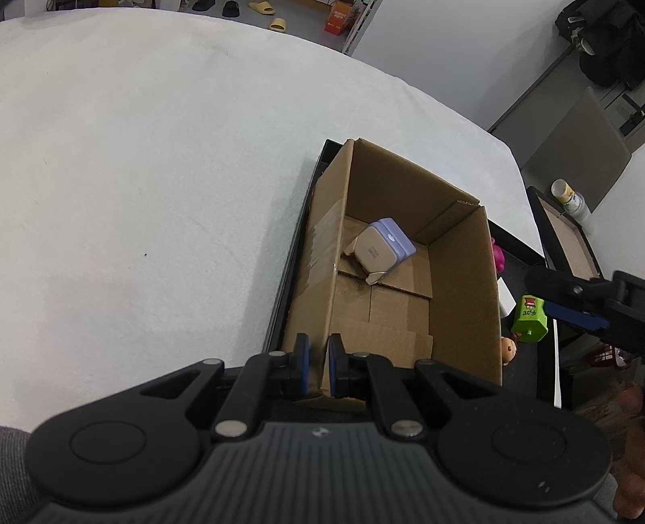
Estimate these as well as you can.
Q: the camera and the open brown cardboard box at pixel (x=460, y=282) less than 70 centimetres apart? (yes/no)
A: yes
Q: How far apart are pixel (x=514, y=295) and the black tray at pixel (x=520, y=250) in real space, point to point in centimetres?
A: around 7.9 centimetres
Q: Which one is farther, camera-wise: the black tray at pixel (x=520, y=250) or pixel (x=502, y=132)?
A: pixel (x=502, y=132)
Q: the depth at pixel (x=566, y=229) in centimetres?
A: around 68.9 centimetres
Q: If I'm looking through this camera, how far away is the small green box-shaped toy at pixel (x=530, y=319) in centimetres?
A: around 32.8 centimetres
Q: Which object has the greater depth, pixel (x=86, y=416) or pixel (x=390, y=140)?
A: pixel (x=390, y=140)
